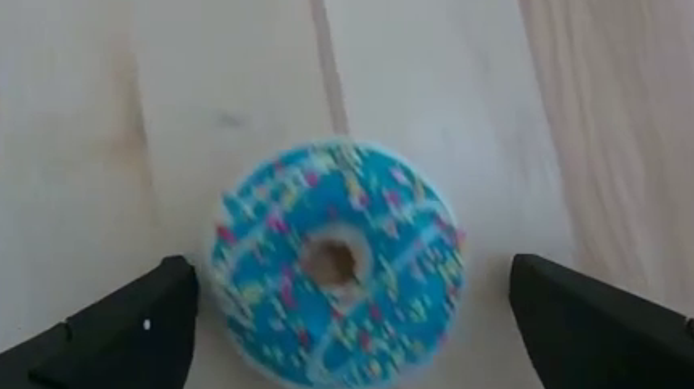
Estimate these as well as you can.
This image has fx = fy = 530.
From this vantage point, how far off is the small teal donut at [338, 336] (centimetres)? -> Roughly 9.0 cm from the viewpoint.
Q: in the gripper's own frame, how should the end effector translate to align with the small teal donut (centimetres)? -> Shift 0.5 cm left and 0.0 cm down.
